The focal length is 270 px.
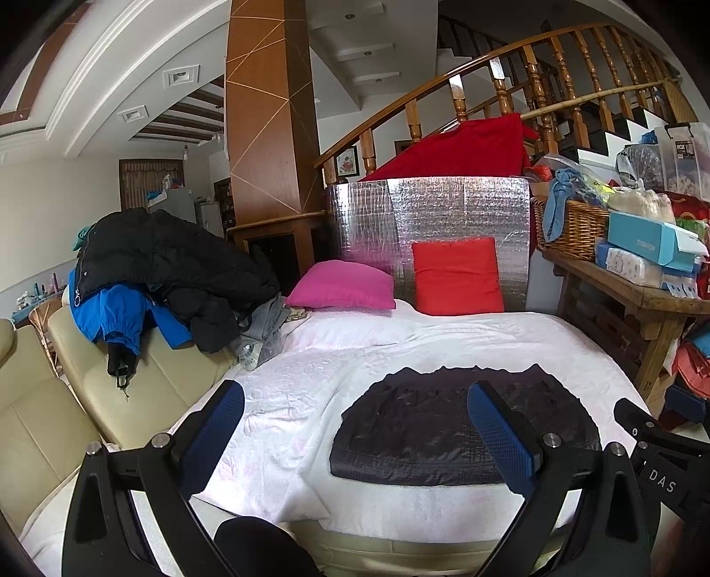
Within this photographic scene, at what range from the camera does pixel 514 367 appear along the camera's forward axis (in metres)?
0.640

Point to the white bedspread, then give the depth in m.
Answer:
(400,337), 0.916 m

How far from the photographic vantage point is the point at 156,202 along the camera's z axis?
322.0 cm

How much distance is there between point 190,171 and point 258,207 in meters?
4.444

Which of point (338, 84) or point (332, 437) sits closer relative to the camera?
point (332, 437)

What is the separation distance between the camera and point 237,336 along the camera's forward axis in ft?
2.656

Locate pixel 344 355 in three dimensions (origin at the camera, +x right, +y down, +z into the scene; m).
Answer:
(-0.029, 0.161, 0.858)

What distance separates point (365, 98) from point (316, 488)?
17.145 ft

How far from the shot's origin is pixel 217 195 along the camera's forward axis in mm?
4687

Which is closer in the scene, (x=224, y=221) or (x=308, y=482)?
(x=308, y=482)

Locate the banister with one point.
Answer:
(527,52)

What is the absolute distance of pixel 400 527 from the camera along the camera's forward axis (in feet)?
1.082

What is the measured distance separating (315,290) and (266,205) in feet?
1.732

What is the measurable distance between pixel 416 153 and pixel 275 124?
67.8cm

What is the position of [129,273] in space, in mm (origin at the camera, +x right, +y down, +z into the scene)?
(-602, -85, 548)

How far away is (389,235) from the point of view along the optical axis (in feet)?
4.283

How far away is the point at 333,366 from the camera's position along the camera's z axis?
786mm

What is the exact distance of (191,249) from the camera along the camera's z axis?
73.7 cm

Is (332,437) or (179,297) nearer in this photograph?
(332,437)
